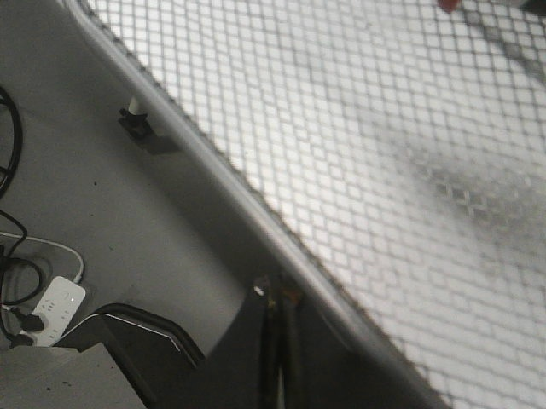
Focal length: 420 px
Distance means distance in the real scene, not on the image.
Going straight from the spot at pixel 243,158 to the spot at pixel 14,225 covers 949 millimeters.
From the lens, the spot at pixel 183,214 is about 927 millimeters away.
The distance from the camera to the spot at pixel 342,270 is 167 millimeters.
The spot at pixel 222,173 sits 185 millimeters from the camera.
